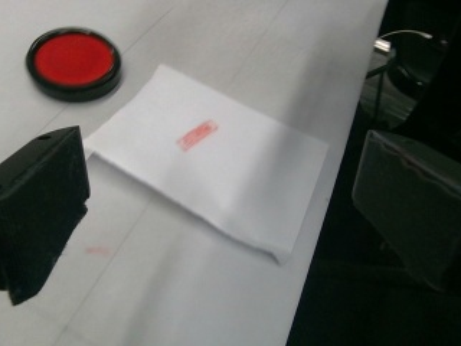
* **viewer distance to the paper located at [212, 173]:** 21.8cm
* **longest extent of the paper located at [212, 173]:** 15.2cm
